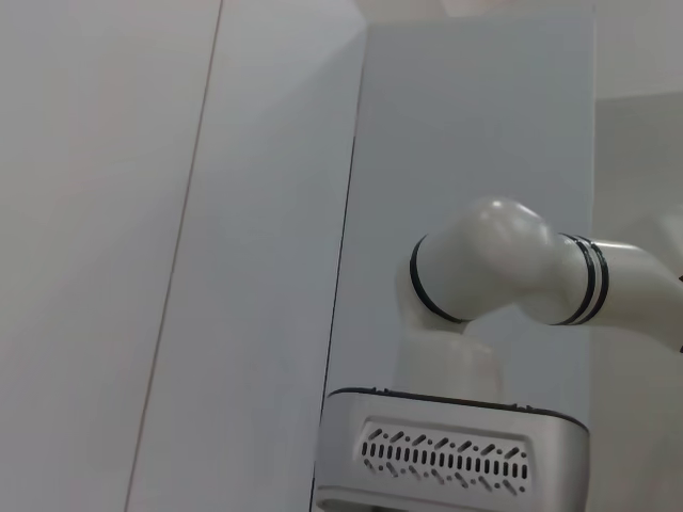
[request] In terms of distance from the camera, does pixel (338, 334) exceed pixel (658, 29)?
[reply] No
[request] Report the depth value at pixel (302, 431). Answer in centimetres.
[reply] 96.6 cm
[request] Give the depth of pixel (269, 440) relative to the camera. Answer in centimetres.
[reply] 88.7 cm
[request] Where along the depth axis is pixel (397, 216), counting from the camera (centimetres)?
[reply] 105.9 cm
